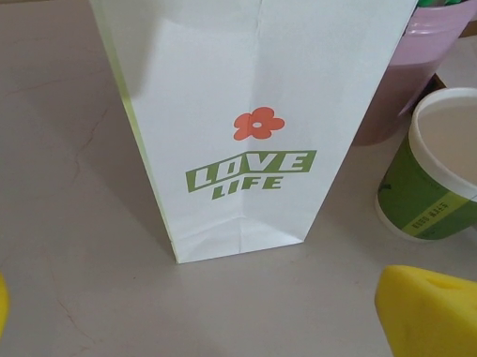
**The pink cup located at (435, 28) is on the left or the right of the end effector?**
right

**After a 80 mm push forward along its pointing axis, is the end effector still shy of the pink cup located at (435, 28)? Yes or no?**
Yes.

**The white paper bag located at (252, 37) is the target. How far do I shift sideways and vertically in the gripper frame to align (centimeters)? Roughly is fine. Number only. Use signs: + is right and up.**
2, 5

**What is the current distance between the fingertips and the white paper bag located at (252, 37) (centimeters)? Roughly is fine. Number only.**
9

